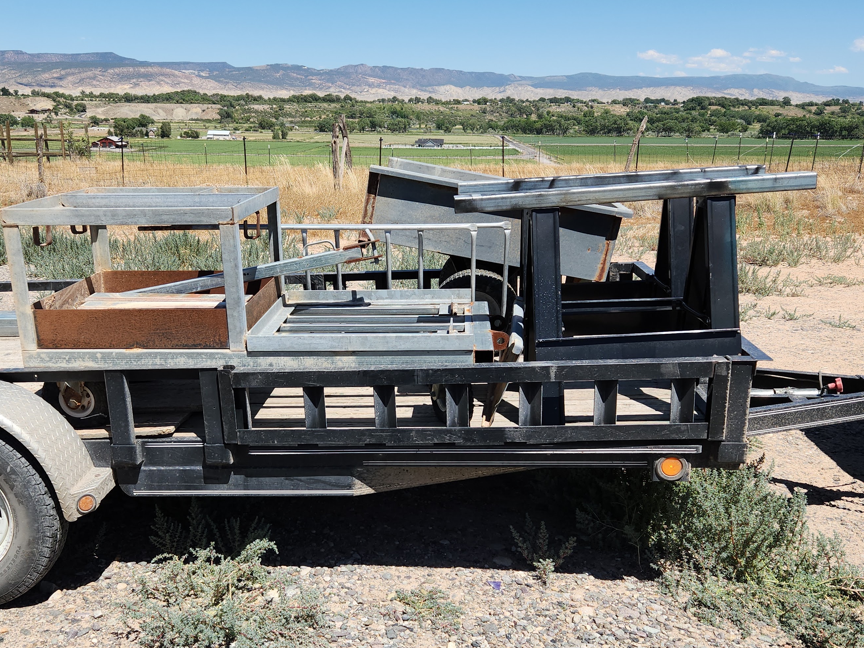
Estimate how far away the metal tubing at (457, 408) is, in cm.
372.9
